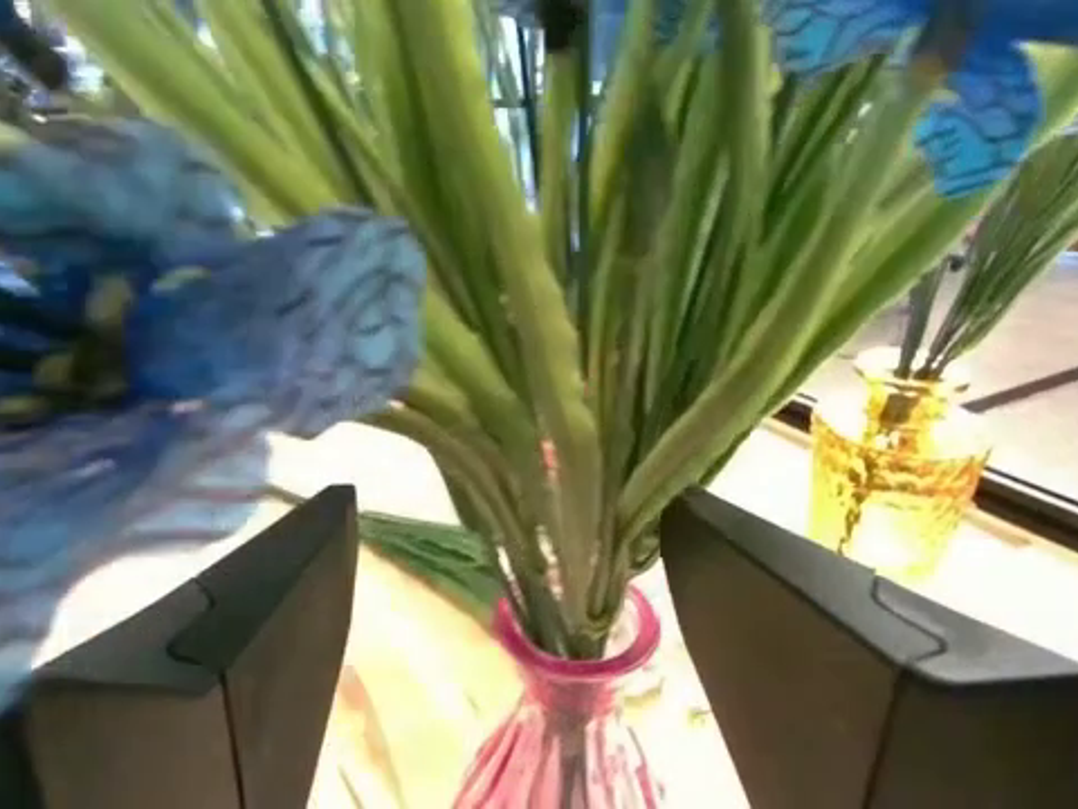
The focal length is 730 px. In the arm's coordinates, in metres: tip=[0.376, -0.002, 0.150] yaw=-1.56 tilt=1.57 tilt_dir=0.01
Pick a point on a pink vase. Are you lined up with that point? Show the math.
Pink vase: pixel (544, 762)
Going straight down, the gripper lands at: (529, 520)
Gap right in the picture ≈ 0.005 m
Gap up in the picture ≈ 0.029 m (measured in the arm's xy plane; from this camera angle, the point appears below the landing spot)
Picture right, in the arm's axes = (cos(yaw), sin(yaw)) = (cos(-1.56), sin(-1.56)) = (0.011, -1.000)
Picture up, in the arm's axes = (-sin(yaw), cos(yaw)) = (1.000, 0.011)
Move = gap right * picture right + gap up * picture up = 0.005 * (0.011, -1.000) + 0.029 * (1.000, 0.011) = (0.029, -0.005) m
New position = tip + move = (0.376, -0.002) + (0.029, -0.005) = (0.405, -0.007) m
Distance to move = sqrt(0.029^2 + (-0.005)^2) = 0.029 m
Lined up (within 0.02 m)? 0.029 >= 0.02, so no
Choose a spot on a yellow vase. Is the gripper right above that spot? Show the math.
Yellow vase: pixel (899, 441)
Going straight down, the gripper lands at: (529, 520)
Gap right in the picture ≈ 0.179 m
Gap up in the picture ≈ 0.194 m
Picture right, in the arm's axes = (cos(yaw), sin(yaw)) = (cos(-1.56), sin(-1.56)) = (0.011, -1.000)
Picture up, in the arm's axes = (-sin(yaw), cos(yaw)) = (1.000, 0.011)
Move = gap right * picture right + gap up * picture up = 0.179 * (0.011, -1.000) + 0.194 * (1.000, 0.011) = (0.196, -0.177) m
New position = tip + move = (0.376, -0.002) + (0.196, -0.177) = (0.572, -0.179) m
Distance to move = sqrt(0.196^2 + (-0.177)^2) = 0.264 m
Lined up (within 0.02 m)? 0.264 >= 0.02, so no
